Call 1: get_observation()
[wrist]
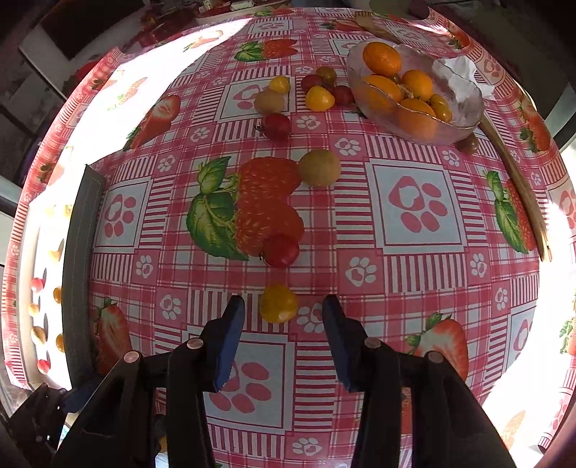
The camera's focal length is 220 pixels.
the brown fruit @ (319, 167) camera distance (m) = 0.129
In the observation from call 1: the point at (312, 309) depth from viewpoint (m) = 0.127
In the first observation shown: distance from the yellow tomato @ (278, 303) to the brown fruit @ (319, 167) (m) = 0.083
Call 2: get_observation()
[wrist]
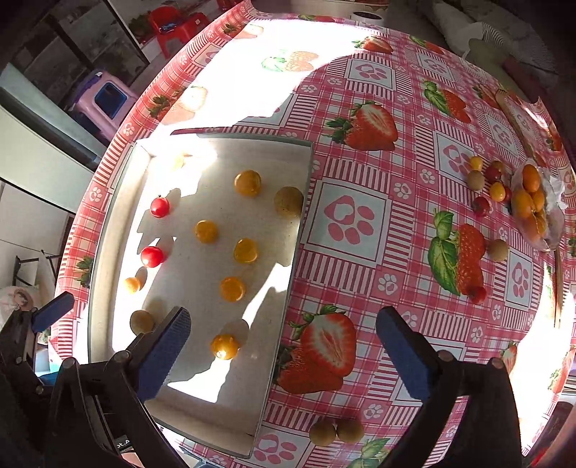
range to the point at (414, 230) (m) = 0.185
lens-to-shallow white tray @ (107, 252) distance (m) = 0.194
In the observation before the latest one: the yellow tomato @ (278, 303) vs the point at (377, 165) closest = yellow tomato @ (278, 303)
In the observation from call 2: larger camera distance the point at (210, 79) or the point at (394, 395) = point at (210, 79)
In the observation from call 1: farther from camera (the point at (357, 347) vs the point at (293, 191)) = point at (293, 191)
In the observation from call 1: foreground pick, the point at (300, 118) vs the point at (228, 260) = point at (228, 260)
